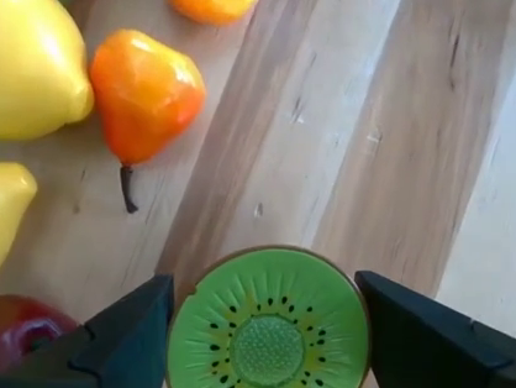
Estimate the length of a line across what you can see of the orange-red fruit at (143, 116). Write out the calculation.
Actual span ≈ 2.9 cm
Opposite edges: (103, 128), (205, 99)
Span in the image = √((205 - 103)² + (128 - 99)²) = 106 px
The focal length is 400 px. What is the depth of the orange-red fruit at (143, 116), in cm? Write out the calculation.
Distance from the camera = focal length × actual span / span in the image = 400 × 2.9 / 106 = 10.9 cm
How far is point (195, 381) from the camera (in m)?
0.090
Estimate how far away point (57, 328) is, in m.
0.098
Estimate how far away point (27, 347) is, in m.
0.090
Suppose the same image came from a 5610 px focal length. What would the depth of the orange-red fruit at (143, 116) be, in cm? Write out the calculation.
Distance from the camera = focal length × actual span / span in the image = 5610 × 2.9 / 106 = 153.5 cm
